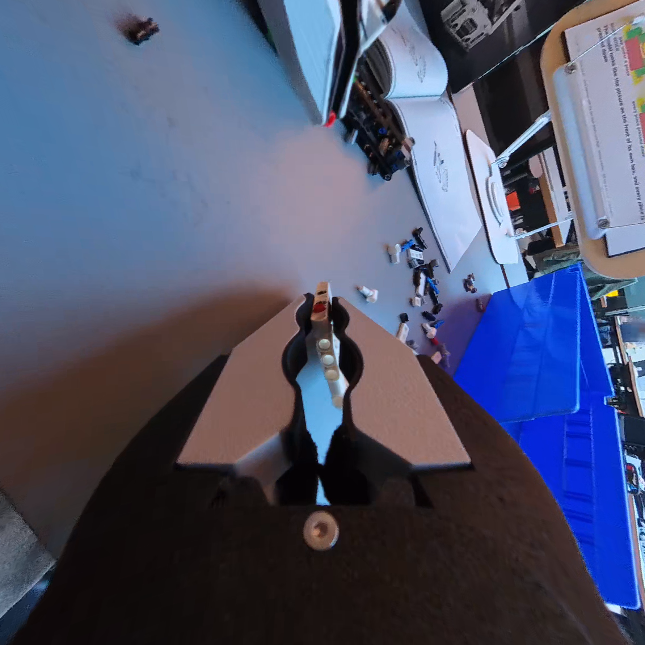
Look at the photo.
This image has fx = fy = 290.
Q: Based on this photo, what's the distance between the point at [454, 100] and the point at [344, 382]?
A. 251 mm
B. 542 mm
A: B. 542 mm
Q: Camera-wise, the point at [33, 490] or the point at [454, 100], which is closer?
A. the point at [33, 490]
B. the point at [454, 100]
A: A. the point at [33, 490]
Q: Depth comparison between the point at [344, 382] and the point at [50, 307]: which is farther?
A. the point at [50, 307]
B. the point at [344, 382]
A: B. the point at [344, 382]
Q: quick q: the point at [578, 425] farther from cam than the point at [527, 98]?
A. Yes
B. No
A: B. No
Q: Estimate depth: the point at [331, 59].
A. 158 mm
B. 92 mm
A: B. 92 mm
Q: Find the distance between the point at [331, 59] and the point at [578, 425].
A. 273 mm
B. 938 mm
C. 506 mm
D. 1737 mm
A: C. 506 mm
Q: What's the length of the vector from the point at [527, 98] to the point at [33, 490]?
A. 2268 mm
B. 1576 mm
A: B. 1576 mm
